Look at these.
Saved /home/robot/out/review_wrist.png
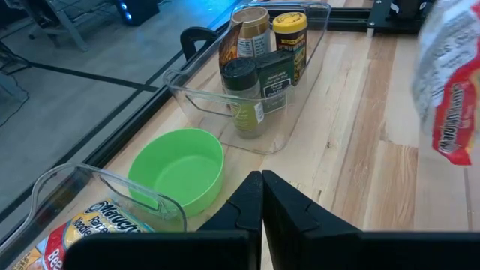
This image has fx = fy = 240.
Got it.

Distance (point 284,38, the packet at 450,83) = 22.1cm.
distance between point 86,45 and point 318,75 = 362.2cm.
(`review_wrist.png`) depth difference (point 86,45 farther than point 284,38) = 278.0cm.
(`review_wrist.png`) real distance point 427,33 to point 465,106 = 6.7cm.
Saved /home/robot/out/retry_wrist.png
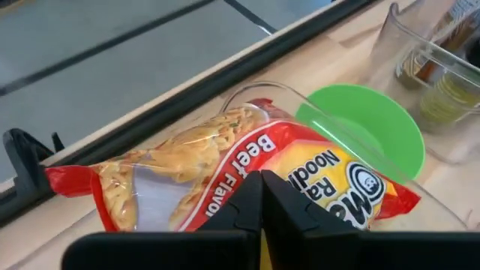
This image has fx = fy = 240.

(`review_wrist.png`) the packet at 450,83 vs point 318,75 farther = Point 318,75.
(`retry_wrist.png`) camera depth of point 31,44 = 165.2cm.
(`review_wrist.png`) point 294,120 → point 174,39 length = 282.8cm.
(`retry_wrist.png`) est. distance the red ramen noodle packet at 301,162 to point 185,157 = 5.4cm.
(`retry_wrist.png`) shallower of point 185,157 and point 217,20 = Point 185,157.
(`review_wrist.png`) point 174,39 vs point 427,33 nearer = Point 427,33.
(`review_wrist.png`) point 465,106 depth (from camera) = 19.0cm.
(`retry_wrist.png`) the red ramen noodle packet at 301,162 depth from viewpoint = 11.3cm.
